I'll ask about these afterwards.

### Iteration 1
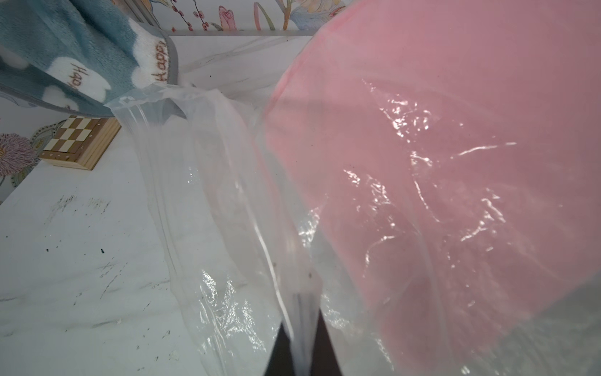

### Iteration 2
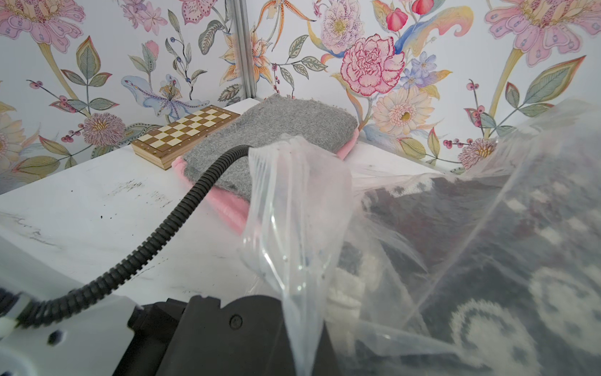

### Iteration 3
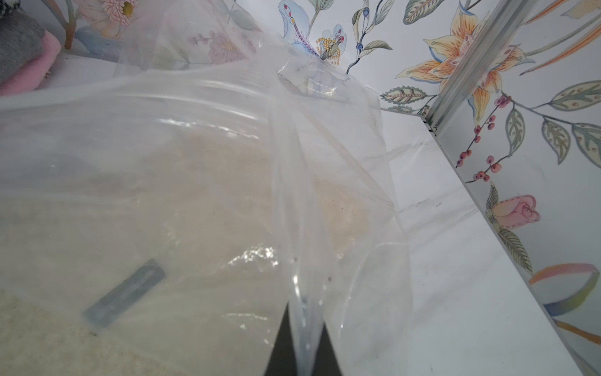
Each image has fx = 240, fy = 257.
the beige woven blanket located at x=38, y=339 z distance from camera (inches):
6.0
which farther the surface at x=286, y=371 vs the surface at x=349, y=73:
surface at x=349, y=73
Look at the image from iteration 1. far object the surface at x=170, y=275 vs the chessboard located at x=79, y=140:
chessboard located at x=79, y=140
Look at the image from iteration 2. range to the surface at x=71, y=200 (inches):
17.9
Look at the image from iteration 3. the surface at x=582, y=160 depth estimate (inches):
12.7
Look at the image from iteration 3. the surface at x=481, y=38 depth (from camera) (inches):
17.4
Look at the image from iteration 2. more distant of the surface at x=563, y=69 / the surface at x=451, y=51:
surface at x=451, y=51
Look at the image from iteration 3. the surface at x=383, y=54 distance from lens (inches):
18.7
